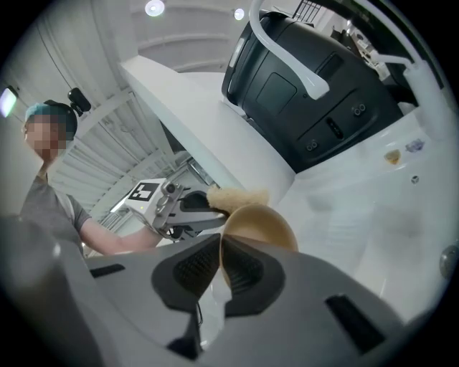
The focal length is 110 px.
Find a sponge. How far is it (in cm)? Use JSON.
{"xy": [236, 196], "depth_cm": 12.7}
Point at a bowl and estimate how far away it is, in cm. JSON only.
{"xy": [262, 226], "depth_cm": 14.1}
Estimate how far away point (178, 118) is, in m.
0.386
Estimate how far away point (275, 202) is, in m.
0.375
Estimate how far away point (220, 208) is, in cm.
14.1
